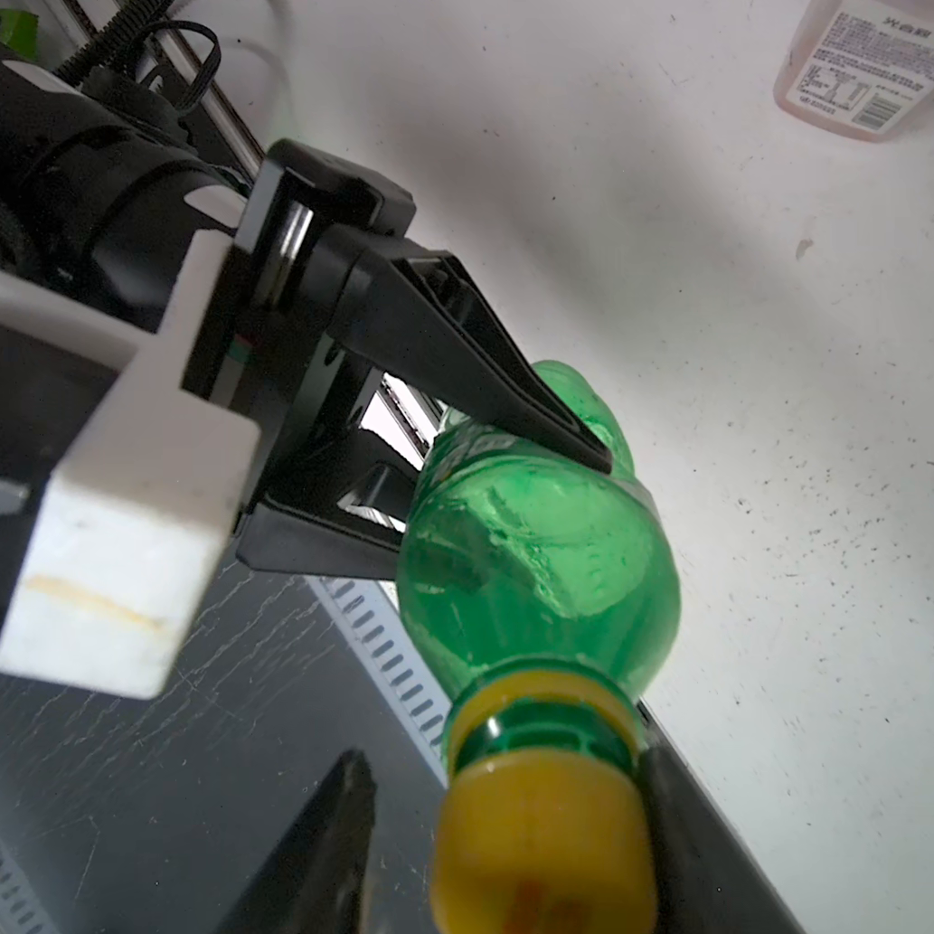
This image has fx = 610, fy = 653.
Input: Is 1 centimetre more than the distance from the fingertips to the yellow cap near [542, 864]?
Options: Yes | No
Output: No
